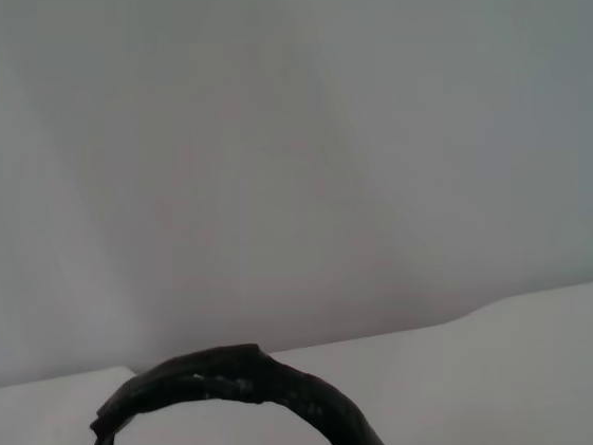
In the comparison between the spot at [270, 235] and the spot at [122, 284], the closer to the camera is the spot at [270, 235].
The spot at [265, 281] has a depth from the camera of 22.5 inches.
The spot at [536, 372] has a depth from the camera of 15.3 inches.
From the viewpoint of this photo, the spot at [419, 34] is 17.0 inches away.
The estimated distance from the spot at [85, 21] to the spot at [122, 284] is 9.9 inches.
The real-world distance between the spot at [419, 34] and the spot at [265, 281] is approximately 9.9 inches.
From the look of it, the spot at [85, 21] is 20.0 inches from the camera.
The spot at [508, 260] lies at a distance from the spot at [270, 235] of about 7.7 inches.
